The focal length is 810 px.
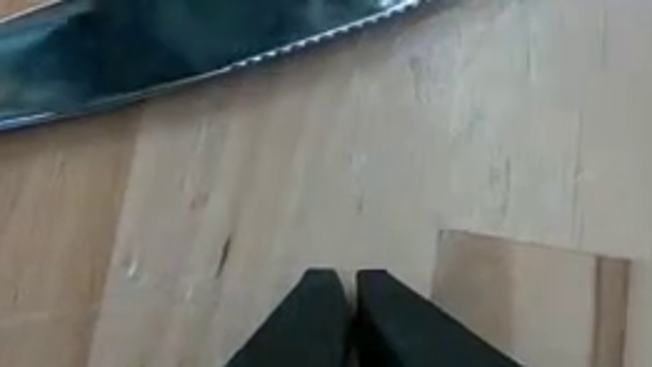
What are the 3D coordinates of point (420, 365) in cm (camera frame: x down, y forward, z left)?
(1.7, 7.8, -0.9)

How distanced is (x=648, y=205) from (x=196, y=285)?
6.2 centimetres

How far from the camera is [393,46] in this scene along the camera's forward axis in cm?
11.6

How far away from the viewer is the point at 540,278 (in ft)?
0.360

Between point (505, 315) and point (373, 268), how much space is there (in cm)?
1.8

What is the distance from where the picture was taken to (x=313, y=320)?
0.088m

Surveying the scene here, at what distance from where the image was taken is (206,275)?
105 mm

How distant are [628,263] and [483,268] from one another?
2.0cm

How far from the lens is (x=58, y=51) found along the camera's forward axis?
105 millimetres

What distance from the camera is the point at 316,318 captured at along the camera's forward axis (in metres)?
0.089

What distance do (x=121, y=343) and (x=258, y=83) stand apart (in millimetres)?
39

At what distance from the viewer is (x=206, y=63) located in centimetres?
10.7

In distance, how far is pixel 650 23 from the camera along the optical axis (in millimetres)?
122

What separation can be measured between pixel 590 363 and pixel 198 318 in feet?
0.168

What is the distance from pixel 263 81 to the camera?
0.368 feet

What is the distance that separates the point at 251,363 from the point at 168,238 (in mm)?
33

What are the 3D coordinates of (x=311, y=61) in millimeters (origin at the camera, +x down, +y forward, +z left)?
(-17, 114, 2)

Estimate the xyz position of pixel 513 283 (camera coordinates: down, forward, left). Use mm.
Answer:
(13, 109, -25)
